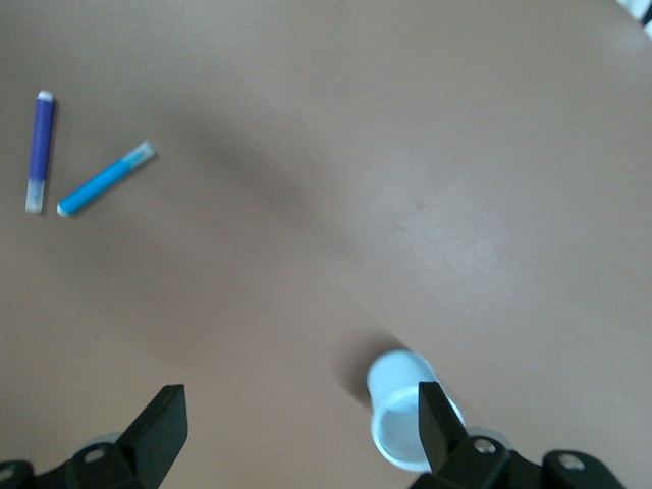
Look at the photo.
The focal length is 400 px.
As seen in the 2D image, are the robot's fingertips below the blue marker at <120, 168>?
Yes
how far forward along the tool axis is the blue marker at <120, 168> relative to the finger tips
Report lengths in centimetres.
29.3 centimetres
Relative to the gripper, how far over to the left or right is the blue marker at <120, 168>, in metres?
Left 0.219 metres
